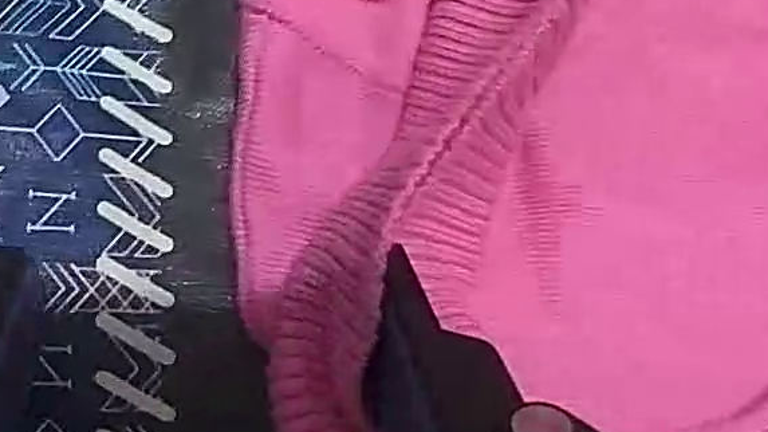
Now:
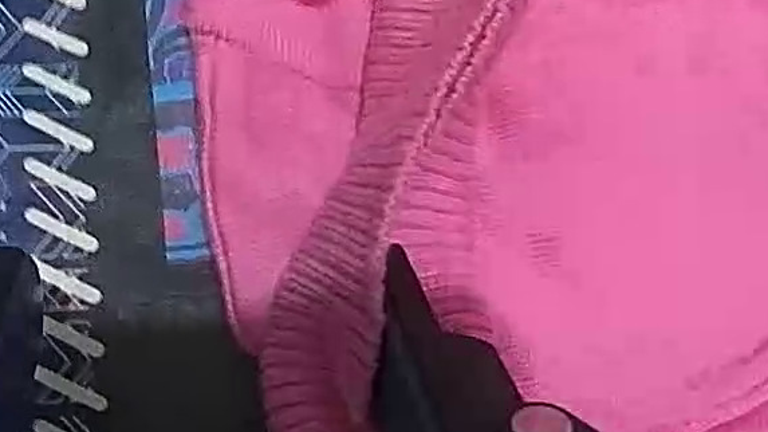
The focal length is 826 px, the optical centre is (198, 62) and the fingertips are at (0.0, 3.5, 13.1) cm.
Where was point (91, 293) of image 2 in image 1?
[164, 296]
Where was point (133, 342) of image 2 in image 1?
[206, 352]
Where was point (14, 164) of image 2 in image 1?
[87, 152]
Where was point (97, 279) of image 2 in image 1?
[170, 282]
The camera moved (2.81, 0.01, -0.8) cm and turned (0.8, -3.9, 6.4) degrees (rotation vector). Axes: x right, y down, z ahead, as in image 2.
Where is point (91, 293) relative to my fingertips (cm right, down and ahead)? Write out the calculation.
Same point in image 1: (164, 296)
Lens distortion: small
Without the rotation = (164, 296) rotated by (-0.8, 3.9, -6.4) degrees = (247, 308)
Disparity in x = 247 - 91 = 156 px
Pixels from centre = 247 - 198 = 49 px
Depth = (focal length × move right - pixels from centre × move ahead) / disparity = (826 × 2.81 - 49 × (-0.8)) / 156 = (2321.06 - (-39.2)) / 156 = 2360.26 / 156 = 15.1 cm
Right of the camera ≈ -2.0 cm
Down from the camera ≈ 4.4 cm
From the fingertips = (right, down, depth) - fingertips = (-2.0, 4.4, 15.1) - (0.0, 3.5, 13.1) = (-2.0, 0.9, 2.0) cm
Between the fingers? no
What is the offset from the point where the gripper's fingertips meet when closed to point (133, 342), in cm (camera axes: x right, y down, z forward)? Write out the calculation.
Same point in image 1: (206, 352)
Lens distortion: small
Without the rotation = (206, 352) rotated by (-0.8, 3.9, -6.4) degrees = (296, 360)
Disparity in x = 296 - 133 = 163 px
Pixels from centre = 296 - 198 = 98 px
Depth = (focal length × move right - pixels from centre × move ahead) / disparity = (826 × 2.81 - 98 × (-0.8)) / 163 = (2321.06 - (-78.4)) / 163 = 2399.46 / 163 = 14.7 cm
Right of the camera ≈ -1.2 cm
Down from the camera ≈ 5.2 cm
From the fingertips = (right, down, depth) - fingertips = (-1.2, 5.2, 14.7) - (0.0, 3.5, 13.1) = (-1.2, 1.7, 1.6) cm
Between the fingers? no
